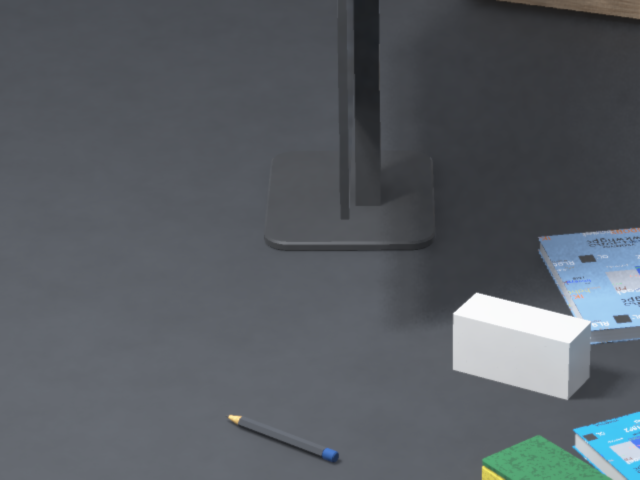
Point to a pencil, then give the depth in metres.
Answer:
(285,438), 2.155 metres

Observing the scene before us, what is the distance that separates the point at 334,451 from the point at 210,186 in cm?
56.4

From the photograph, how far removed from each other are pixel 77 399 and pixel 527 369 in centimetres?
39.8

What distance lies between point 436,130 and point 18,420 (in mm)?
722

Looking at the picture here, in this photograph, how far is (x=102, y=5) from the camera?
310.0 cm

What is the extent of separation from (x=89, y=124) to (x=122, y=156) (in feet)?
0.32

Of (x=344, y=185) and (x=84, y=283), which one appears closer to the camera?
(x=344, y=185)

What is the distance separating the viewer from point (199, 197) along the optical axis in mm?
2604

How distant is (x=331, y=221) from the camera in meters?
2.53

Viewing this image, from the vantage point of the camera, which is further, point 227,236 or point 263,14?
point 263,14

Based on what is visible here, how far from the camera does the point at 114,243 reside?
8.242ft

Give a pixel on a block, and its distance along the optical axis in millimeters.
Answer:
(521,346), 2223 millimeters

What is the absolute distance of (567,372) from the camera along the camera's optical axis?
7.248ft

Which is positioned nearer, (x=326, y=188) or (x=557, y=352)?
(x=557, y=352)

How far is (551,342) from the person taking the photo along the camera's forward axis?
2.21 metres

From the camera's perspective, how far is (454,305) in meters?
2.38

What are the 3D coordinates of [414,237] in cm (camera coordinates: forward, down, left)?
(249.1, -0.2, -9.3)

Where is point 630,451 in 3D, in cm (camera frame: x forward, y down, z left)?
(210.8, 17.6, -25.9)

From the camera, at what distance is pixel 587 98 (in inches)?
110.94
